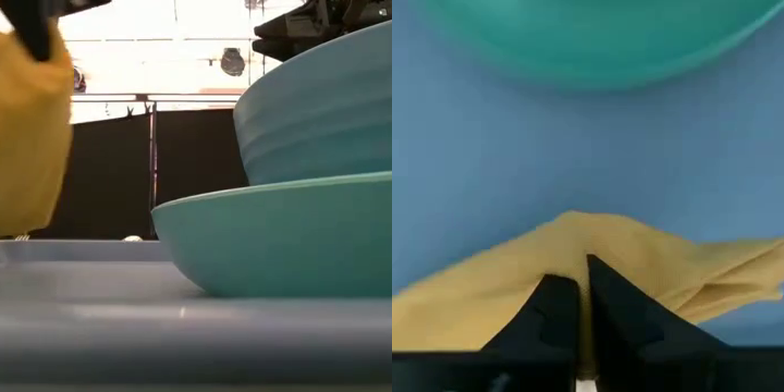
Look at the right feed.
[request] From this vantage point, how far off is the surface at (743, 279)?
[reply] 128 millimetres
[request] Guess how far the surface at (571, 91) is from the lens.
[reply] 225 millimetres
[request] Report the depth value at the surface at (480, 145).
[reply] 229 millimetres
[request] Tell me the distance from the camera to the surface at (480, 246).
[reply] 236 millimetres
